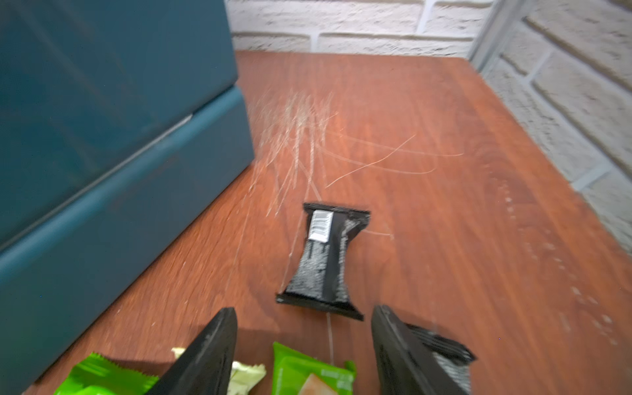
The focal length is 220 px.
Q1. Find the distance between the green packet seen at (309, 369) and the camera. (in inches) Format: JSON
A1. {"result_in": 4.5}

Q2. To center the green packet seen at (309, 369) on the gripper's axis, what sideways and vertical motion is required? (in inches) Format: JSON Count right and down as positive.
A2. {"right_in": 0.0, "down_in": 1.5}

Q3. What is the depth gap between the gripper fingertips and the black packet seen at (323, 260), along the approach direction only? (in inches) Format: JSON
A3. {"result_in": 1.7}

